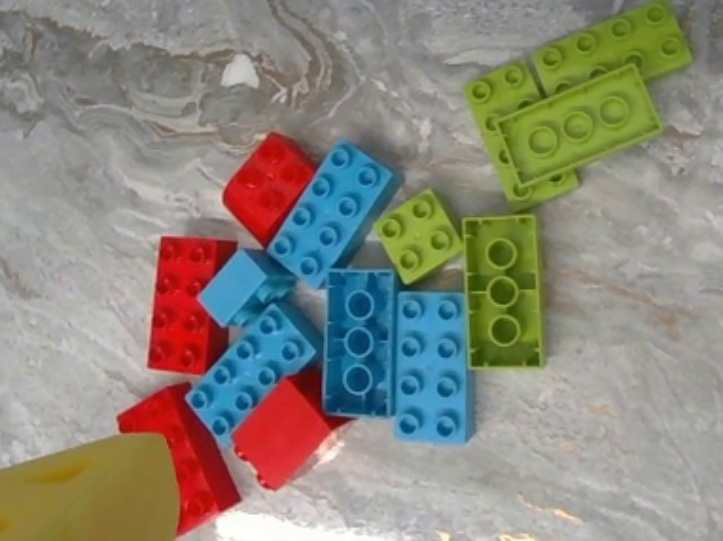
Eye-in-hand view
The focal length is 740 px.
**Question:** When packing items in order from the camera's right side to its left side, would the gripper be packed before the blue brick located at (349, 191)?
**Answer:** Yes.

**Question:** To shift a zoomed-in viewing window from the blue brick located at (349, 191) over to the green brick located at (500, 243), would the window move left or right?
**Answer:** Right.

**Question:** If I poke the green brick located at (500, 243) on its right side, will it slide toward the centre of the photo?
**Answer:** Yes.

